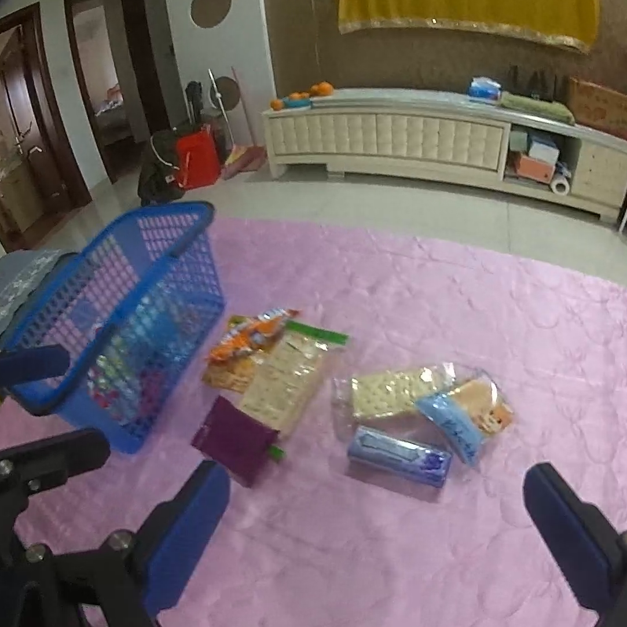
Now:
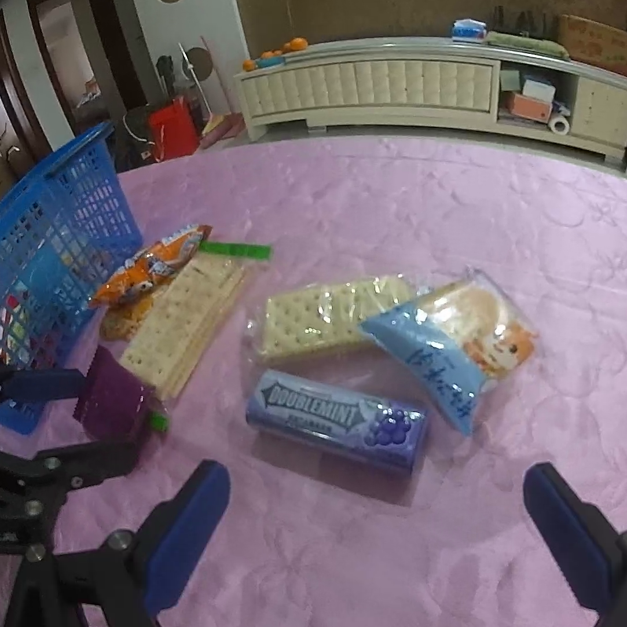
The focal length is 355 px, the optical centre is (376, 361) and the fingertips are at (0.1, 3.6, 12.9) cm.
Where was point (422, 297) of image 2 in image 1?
[450, 387]
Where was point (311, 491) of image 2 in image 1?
[383, 496]
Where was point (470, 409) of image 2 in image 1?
[474, 453]
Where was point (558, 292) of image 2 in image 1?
[533, 380]
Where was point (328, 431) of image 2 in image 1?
[399, 462]
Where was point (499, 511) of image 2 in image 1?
[489, 509]
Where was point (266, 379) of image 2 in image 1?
[360, 431]
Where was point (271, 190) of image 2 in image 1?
[334, 277]
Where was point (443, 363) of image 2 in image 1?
[462, 428]
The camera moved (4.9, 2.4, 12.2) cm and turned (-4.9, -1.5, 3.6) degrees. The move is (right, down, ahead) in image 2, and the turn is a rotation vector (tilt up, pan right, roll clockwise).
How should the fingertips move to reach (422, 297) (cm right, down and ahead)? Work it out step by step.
Same point in image 1: (450, 387)
Lens distortion: small
With the camera's turn undone = (450, 387) rotated by (4.9, 1.5, -3.6) degrees = (460, 352)
Shift in y = 352 − 297 = 55 px
Pixels from centre = 352 − 361 = -9 px
Depth = (focal length × move down − pixels from centre × move ahead) / shift = (355 × 2.4 − (-9) × 12.2) / 55 = (852 − (-109.8)) / 55 = 961.8 / 55 = 17.5 cm
Right of the camera = (x − centre x) × depth / focal length = (422 − 376) × 17.5 / 355 = 2.3 cm
Down from the camera = (y − centre y) × depth / focal length = (297 − 361) × 17.5 / 355 = -3.2 cm
Offset = (right, down, depth) − fingertips = (2.3, -3.2, 17.5) − (0.1, 3.6, 12.9) = (2.2, -6.8, 4.6) cm
Between the fingers? no
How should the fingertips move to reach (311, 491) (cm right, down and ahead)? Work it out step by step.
Same point in image 1: (383, 496)
Lens distortion: too large to triangulate
Depth by eye ≈ 14.9 cm
Right of the camera ≈ -2.9 cm
Down from the camera ≈ 5.8 cm
Offset = (right, down, depth) − fingertips = (-2.9, 5.8, 14.9) − (0.1, 3.6, 12.9) = (-3.0, 2.2, 2.0) cm
Between the fingers? no
